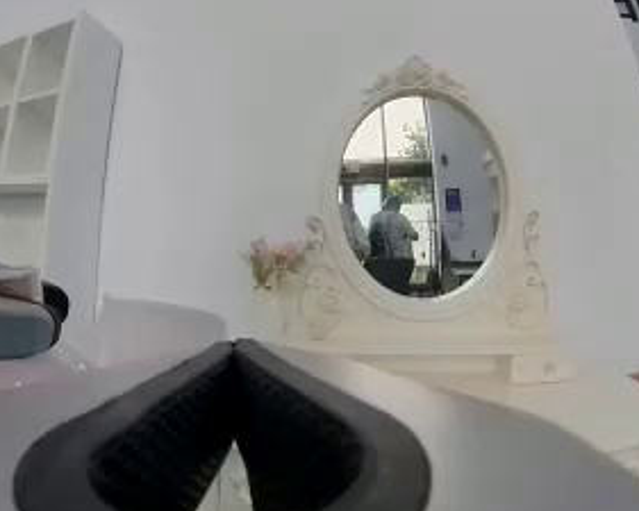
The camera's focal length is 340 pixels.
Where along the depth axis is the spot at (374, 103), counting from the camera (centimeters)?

93.4 cm

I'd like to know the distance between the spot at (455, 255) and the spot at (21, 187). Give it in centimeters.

144.3 cm

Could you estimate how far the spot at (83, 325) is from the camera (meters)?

1.040 m

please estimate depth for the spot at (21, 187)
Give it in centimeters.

91.6 cm

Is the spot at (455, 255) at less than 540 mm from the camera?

no

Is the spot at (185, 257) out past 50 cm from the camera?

yes

